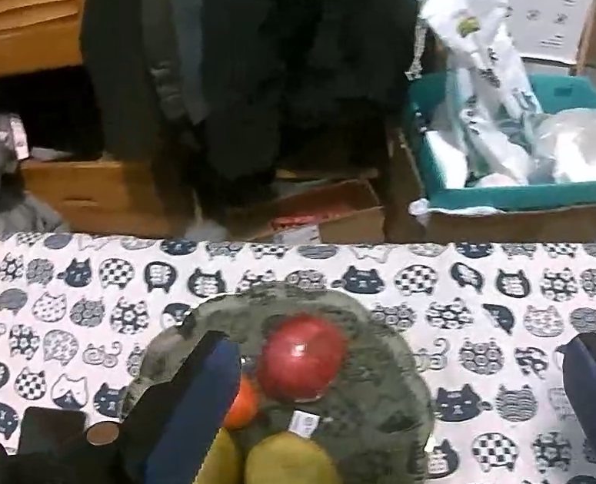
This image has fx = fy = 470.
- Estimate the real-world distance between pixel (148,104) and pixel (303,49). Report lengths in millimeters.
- approx. 234 millimeters
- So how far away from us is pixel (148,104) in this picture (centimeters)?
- approx. 62.9 centimeters
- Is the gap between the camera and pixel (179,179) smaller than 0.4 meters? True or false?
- false
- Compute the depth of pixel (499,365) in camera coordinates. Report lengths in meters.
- approx. 0.366 meters
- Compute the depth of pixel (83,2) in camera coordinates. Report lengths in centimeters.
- approx. 59.9 centimeters
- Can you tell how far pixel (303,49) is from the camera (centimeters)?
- approx. 62.7 centimeters
